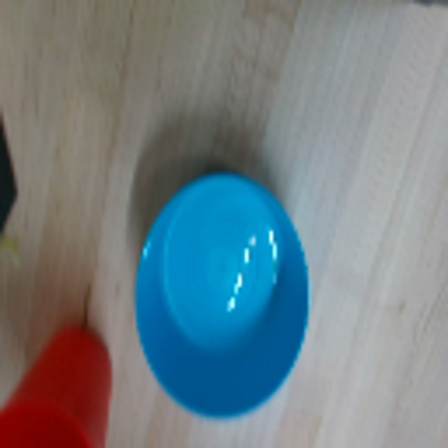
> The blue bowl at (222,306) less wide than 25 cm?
yes
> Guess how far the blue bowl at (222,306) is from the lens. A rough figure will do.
Looks like 33 cm.
